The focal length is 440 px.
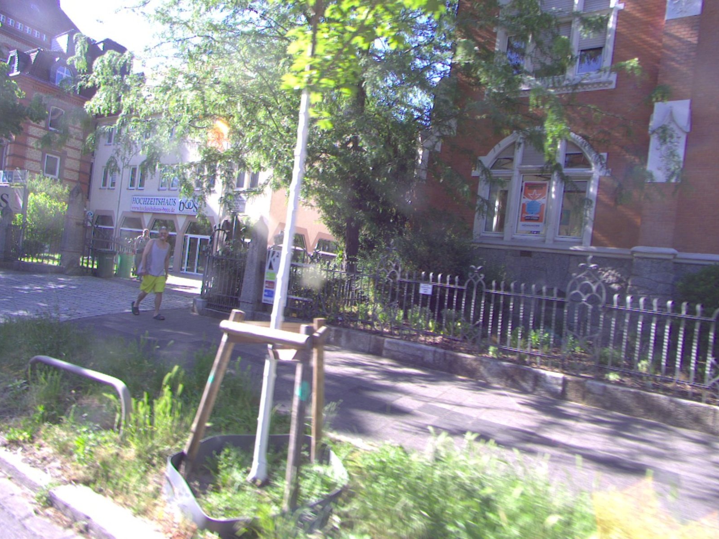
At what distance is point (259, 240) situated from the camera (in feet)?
28.6

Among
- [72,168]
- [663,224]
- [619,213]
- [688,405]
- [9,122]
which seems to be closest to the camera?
[688,405]

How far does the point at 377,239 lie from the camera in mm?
11409

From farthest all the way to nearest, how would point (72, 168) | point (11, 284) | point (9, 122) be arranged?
point (72, 168) > point (9, 122) > point (11, 284)

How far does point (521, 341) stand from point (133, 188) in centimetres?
2958

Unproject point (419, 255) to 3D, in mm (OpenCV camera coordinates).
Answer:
(1400, -308, 10356)

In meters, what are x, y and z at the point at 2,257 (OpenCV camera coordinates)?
(-12.01, -0.39, 15.10)

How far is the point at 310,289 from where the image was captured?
31.6ft

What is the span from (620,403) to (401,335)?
3171 millimetres

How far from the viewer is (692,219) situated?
996 centimetres

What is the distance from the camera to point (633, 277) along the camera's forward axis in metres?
9.88

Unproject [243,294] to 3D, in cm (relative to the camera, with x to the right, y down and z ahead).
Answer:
(-229, 48, 877)

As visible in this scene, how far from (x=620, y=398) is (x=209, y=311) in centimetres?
754

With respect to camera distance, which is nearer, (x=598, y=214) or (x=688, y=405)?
(x=688, y=405)

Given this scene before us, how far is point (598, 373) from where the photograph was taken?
575 cm

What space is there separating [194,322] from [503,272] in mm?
6932

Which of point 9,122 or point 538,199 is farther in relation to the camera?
point 9,122

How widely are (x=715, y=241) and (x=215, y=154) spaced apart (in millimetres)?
10810

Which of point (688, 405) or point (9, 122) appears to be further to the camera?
point (9, 122)

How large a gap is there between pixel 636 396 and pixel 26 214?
22.2m

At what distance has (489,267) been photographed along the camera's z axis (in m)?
10.2

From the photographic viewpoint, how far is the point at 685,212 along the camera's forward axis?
10.1 m

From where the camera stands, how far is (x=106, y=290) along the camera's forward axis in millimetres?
11898
